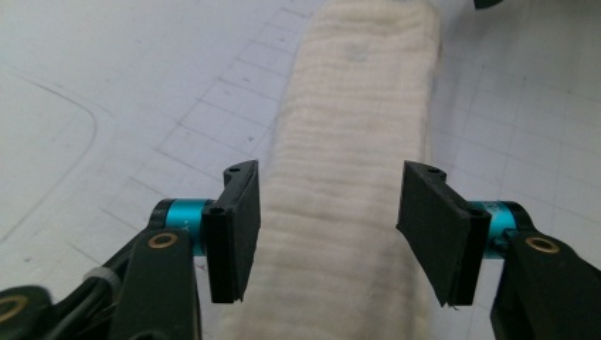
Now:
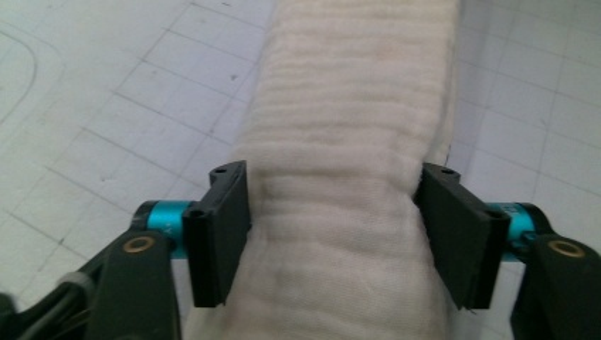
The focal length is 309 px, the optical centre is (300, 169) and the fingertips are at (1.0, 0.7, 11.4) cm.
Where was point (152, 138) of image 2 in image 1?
[185, 187]
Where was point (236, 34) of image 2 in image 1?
[253, 104]
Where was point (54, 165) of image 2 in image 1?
[107, 207]
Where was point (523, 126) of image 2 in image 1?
[482, 183]
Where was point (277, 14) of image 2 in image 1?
[291, 91]
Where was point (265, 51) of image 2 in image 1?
[282, 119]
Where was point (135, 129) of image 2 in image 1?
[172, 179]
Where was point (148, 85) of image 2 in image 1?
[182, 144]
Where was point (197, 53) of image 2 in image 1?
[222, 119]
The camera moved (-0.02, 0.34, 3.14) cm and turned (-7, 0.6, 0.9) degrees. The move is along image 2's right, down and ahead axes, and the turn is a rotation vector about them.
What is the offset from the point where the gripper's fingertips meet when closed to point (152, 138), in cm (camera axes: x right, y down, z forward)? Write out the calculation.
Match in image 1: (185, 187)
Lens distortion: small
Without the rotation = (185, 187) rotated by (7, -0.6, -0.9) degrees = (181, 151)
Parallax in x = 181 − 152 = 29 px
Pixels from centre = 181 − 300 = -119 px
Depth = (focal length × move right − pixels from centre × move ahead) / parallax = (309 × (-0.02) − (-119) × 3.14) / 29 = (-6.18 − (-373.66)) / 29 = 367.48 / 29 = 12.7 cm
Right of the camera = (x − centre x) × depth / focal length = (152 − 300) × 12.7 / 309 = -6.1 cm
Down from the camera = (y − centre y) × depth / focal length = (138 − 169) × 12.7 / 309 = -1.3 cm
From the fingertips = (right, down, depth) − fingertips = (-6.1, -1.3, 12.7) − (1.0, 0.7, 11.4) = (-7.1, -2.0, 1.3) cm
Between the fingers? no
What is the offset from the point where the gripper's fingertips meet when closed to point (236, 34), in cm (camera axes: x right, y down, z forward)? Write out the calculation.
Match in image 1: (253, 104)
Lens distortion: small
Without the rotation = (253, 104) rotated by (7, -0.6, -0.9) degrees = (247, 64)
Parallax in y = 64 − 34 = 30 px
Pixels from centre = 64 − 169 = -105 px
Depth = (focal length × move down − pixels from centre × move ahead) / parallax = (309 × 0.34 − (-105) × 3.14) / 30 = (105.06 − (-329.7)) / 30 = 434.76 / 30 = 14.5 cm
Right of the camera = (x − centre x) × depth / focal length = (236 − 300) × 14.5 / 309 = -3.0 cm
Down from the camera = (y − centre y) × depth / focal length = (34 − 169) × 14.5 / 309 = -6.3 cm
From the fingertips = (right, down, depth) − fingertips = (-3.0, -6.3, 14.5) − (1.0, 0.7, 11.4) = (-4.0, -7.0, 3.1) cm
Between the fingers? no
